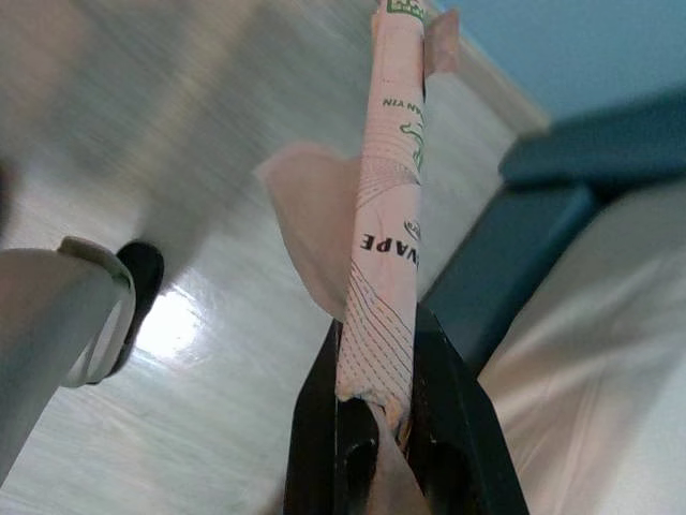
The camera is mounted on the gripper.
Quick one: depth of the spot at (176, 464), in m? 0.67 m
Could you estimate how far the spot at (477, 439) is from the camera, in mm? 63 mm
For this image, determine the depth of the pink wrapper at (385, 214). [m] 0.08 m
